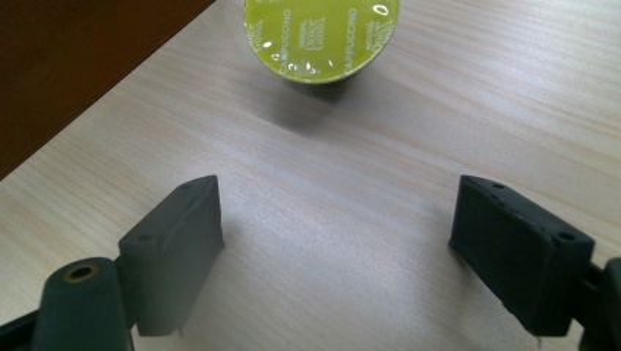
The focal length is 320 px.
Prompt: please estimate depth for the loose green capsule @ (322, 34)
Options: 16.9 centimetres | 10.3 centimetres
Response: 10.3 centimetres

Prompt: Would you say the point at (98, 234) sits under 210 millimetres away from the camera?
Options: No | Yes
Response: Yes

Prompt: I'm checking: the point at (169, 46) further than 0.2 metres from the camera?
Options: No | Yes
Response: No

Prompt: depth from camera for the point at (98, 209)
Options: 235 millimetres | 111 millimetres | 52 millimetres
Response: 111 millimetres

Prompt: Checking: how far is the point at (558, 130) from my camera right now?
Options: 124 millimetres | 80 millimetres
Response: 124 millimetres

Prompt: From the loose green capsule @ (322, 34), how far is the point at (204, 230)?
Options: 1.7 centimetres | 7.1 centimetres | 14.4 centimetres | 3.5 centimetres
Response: 7.1 centimetres

